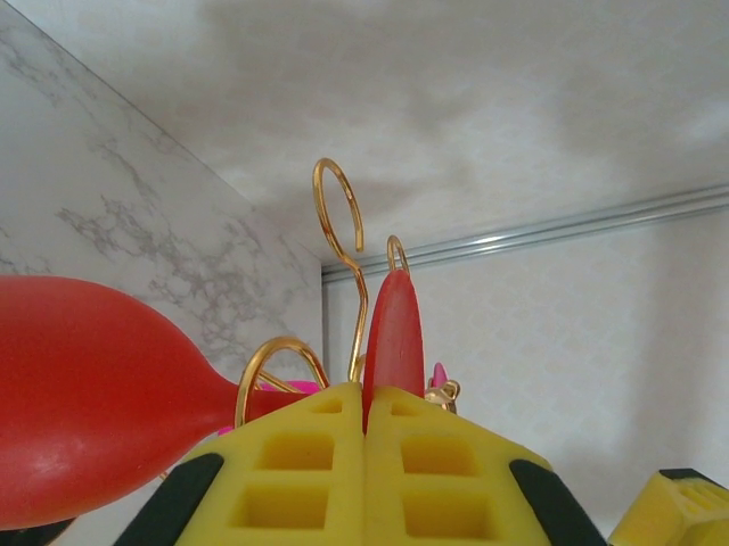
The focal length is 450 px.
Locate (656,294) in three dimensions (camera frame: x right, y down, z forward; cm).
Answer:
(49.6, 3.9, 74.7)

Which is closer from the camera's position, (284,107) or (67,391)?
(67,391)

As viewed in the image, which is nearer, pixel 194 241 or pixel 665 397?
pixel 194 241

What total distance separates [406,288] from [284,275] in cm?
68.1

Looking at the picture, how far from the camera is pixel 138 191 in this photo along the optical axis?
493mm

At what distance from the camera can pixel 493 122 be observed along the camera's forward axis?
55.8 centimetres

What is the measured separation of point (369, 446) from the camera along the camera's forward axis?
67mm

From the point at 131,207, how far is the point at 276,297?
0.996ft

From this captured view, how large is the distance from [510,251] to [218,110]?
59.0cm

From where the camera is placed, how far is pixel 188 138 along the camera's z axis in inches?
22.24

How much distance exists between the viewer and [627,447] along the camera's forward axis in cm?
69.0

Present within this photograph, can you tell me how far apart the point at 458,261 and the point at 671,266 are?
1.194 feet

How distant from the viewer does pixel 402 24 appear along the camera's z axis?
0.424 m

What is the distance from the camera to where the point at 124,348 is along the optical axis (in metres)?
0.130

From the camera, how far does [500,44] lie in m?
0.450

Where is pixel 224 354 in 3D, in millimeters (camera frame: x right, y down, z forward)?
(-182, 110, 587)

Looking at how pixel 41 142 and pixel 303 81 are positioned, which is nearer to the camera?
pixel 41 142

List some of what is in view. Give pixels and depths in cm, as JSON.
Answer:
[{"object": "thin red disc", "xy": [395, 328], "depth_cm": 10.2}, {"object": "bowl", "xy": [91, 399], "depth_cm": 12.2}]
